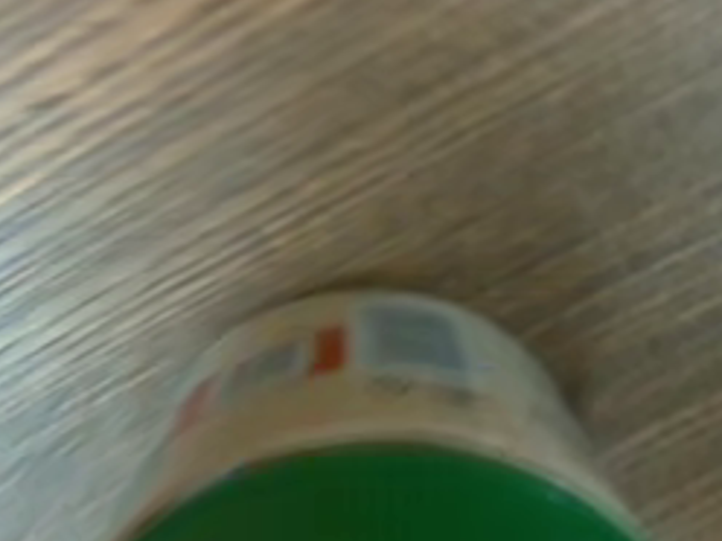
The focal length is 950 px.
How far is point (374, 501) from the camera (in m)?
0.081
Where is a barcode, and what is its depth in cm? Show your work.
Pixel: (411, 344)
Edge pixels: (360, 333), (464, 348)
Size in pixels = sqrt((464 - 360)^2 + (348 - 333)^2) = 105 px
Physical size: about 1.4 cm
Distance from the camera = focal length * physical size / size in pixels = 950 * 1.4 / 105 = 12.7 cm
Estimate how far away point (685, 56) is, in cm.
13.7
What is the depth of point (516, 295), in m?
0.147
